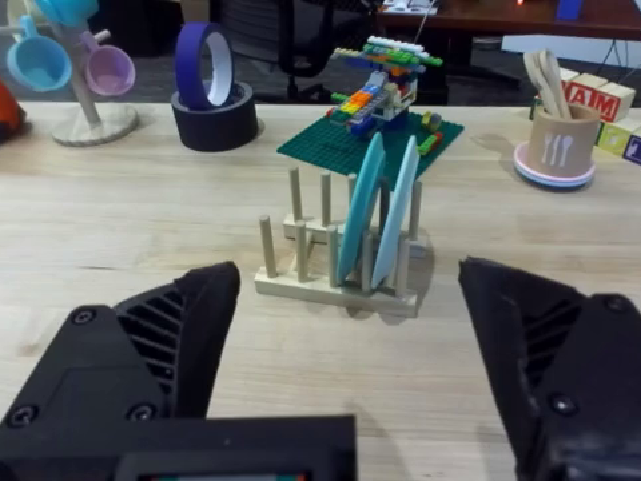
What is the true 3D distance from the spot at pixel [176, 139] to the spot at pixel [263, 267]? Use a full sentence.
The Euclidean distance from the spot at pixel [176, 139] to the spot at pixel [263, 267] measures 0.270 meters.
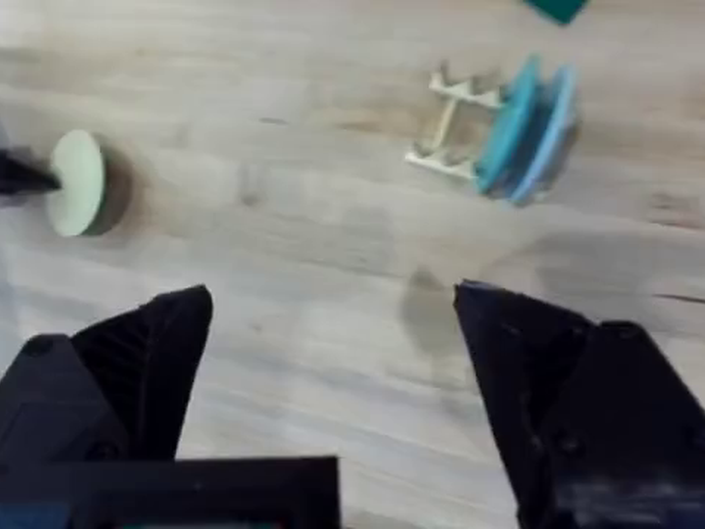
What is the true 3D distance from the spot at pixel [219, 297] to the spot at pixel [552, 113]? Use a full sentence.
The Euclidean distance from the spot at pixel [219, 297] to the spot at pixel [552, 113] measures 0.354 meters.
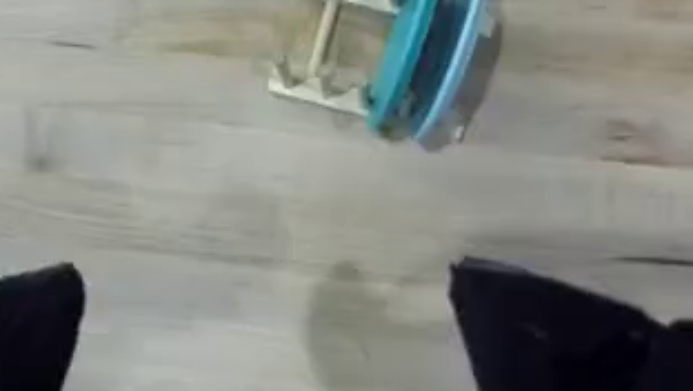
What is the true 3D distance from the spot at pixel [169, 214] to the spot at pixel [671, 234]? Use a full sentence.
The Euclidean distance from the spot at pixel [169, 214] to the spot at pixel [671, 234] measures 0.315 meters.
